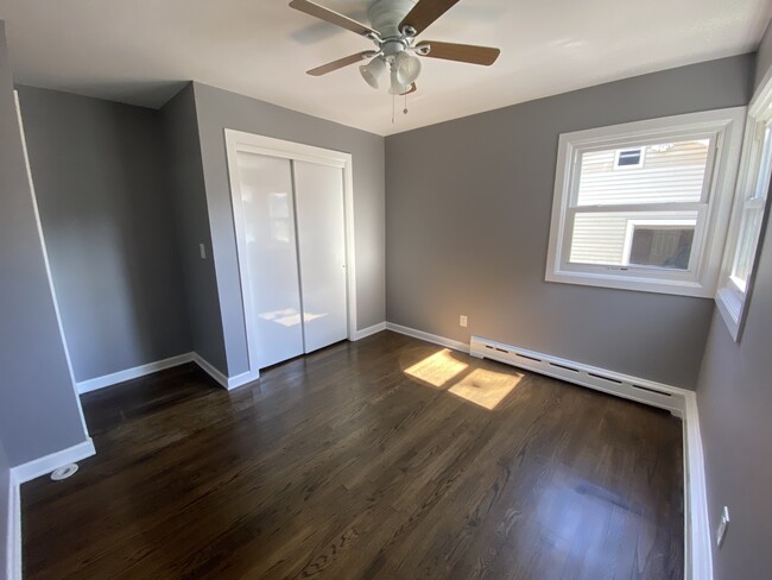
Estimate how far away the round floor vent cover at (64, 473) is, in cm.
177.9
